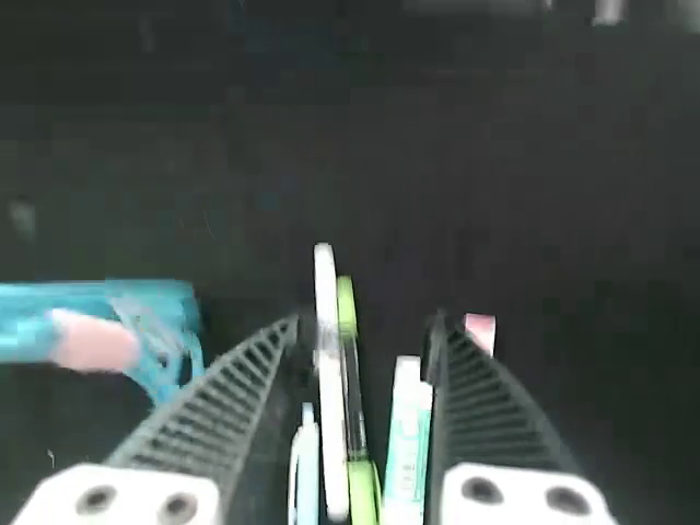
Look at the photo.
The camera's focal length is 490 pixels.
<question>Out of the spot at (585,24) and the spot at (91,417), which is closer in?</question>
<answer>The nearer one is the spot at (91,417).</answer>
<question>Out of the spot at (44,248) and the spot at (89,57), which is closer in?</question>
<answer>The nearer one is the spot at (44,248).</answer>
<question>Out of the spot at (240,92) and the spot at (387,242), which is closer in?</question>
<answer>The nearer one is the spot at (387,242).</answer>
